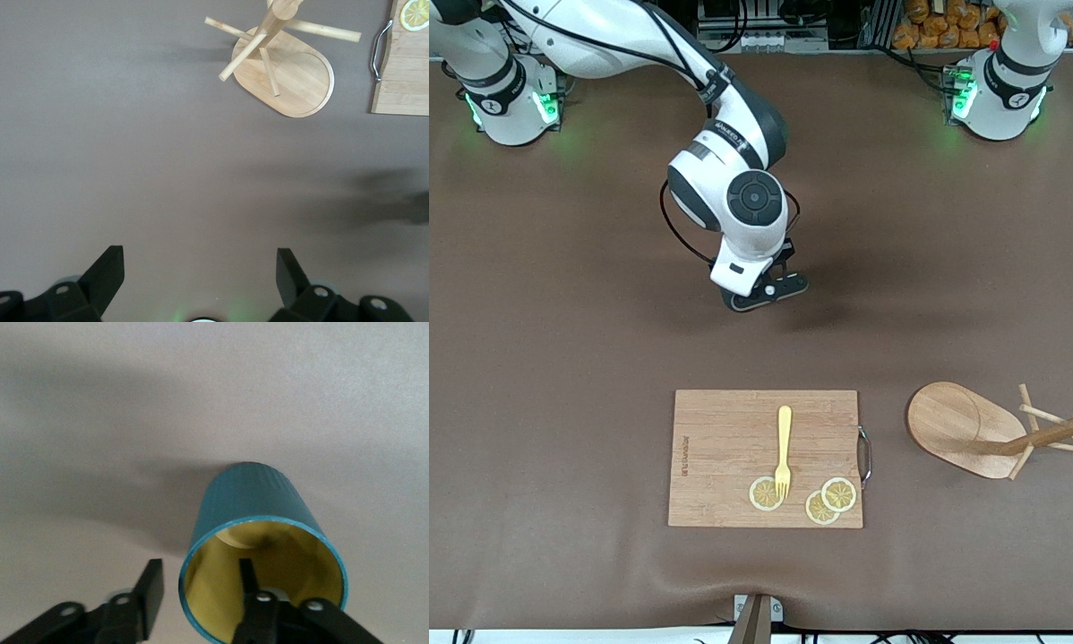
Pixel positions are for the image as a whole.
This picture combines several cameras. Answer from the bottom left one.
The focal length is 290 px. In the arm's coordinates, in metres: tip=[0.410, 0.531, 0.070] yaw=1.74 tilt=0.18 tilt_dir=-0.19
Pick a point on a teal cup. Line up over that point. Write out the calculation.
Teal cup: at (257, 499)
Spot straight below the gripper: (201, 571)
Offset right in the picture ≈ 0.029 m
Offset up in the picture ≈ 0.048 m
Picture right, in the arm's axes = (cos(yaw), sin(yaw)) = (cos(1.74), sin(1.74)) = (-0.168, 0.986)
Picture up, in the arm's axes = (-sin(yaw), cos(yaw)) = (-0.986, -0.168)
Move = offset right × picture right + offset up × picture up = 0.029 × (-0.168, 0.986) + 0.048 × (-0.986, -0.168) = (-0.052, 0.021) m
Goal = tip + move = (0.410, 0.531) + (-0.052, 0.021) = (0.358, 0.552) m
Distance to move = √((-0.052)² + 0.021²) = 0.056 m
Lined up before moving (within 0.02 m)? 0.056 ≥ 0.02, so no
